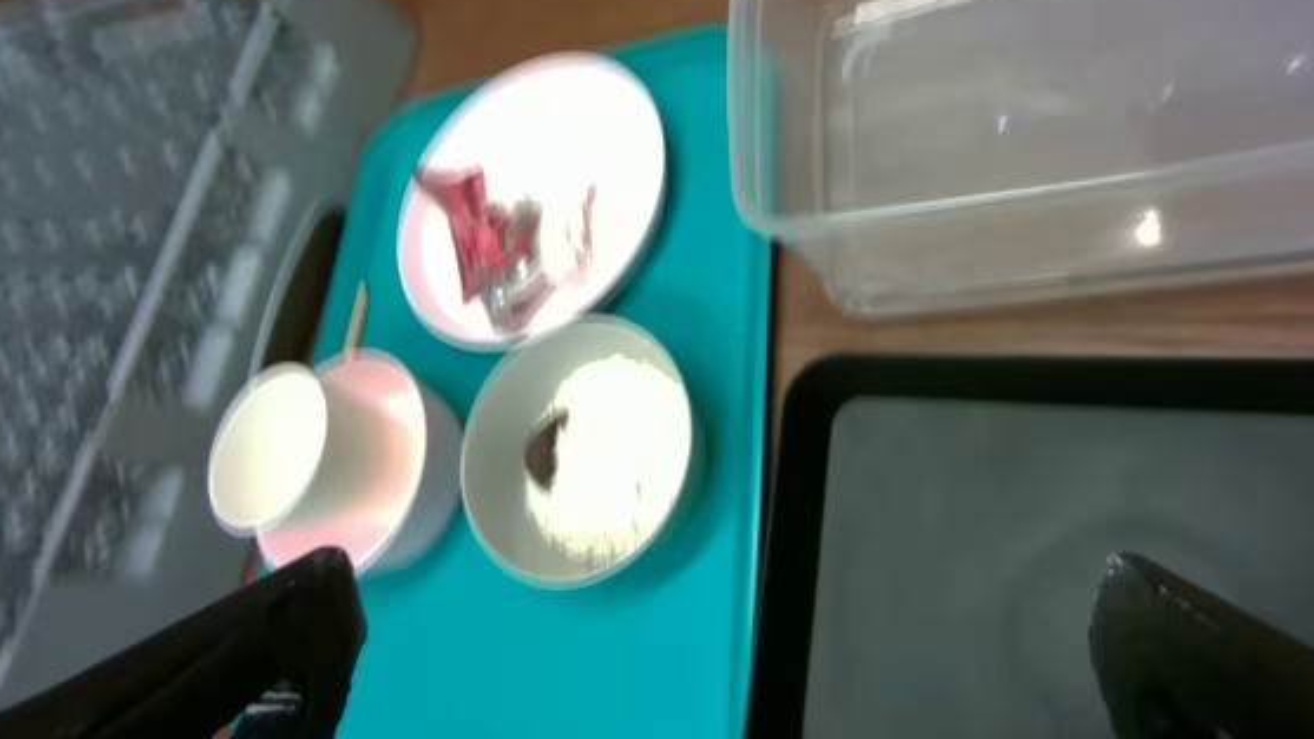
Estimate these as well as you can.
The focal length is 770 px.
Can you estimate how wide the bowl at (510, 407) actually is? Reply in plain English. Probably around 11.7 cm.
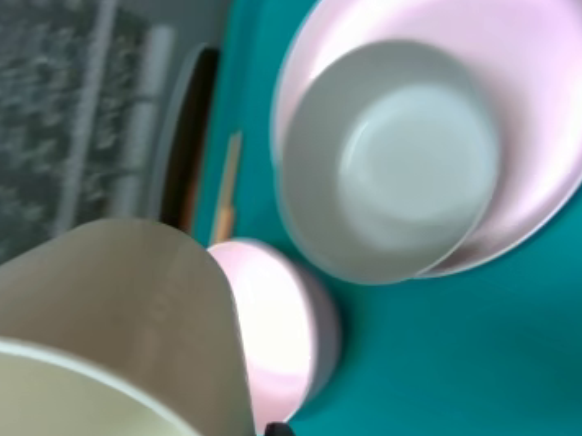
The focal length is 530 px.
Can you estimate how wide the white bowl at (389, 162) actually is? Reply in plain English. Probably around 12.3 cm.
